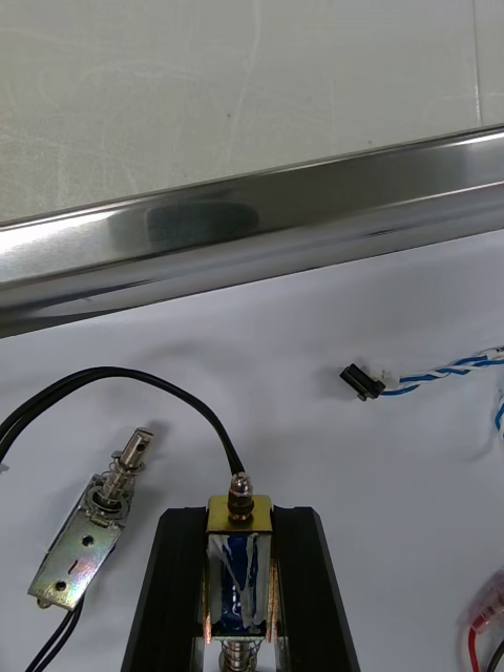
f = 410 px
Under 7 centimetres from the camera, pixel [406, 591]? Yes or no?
no

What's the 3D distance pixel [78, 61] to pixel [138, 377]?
8.0 centimetres

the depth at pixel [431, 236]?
11.0 centimetres

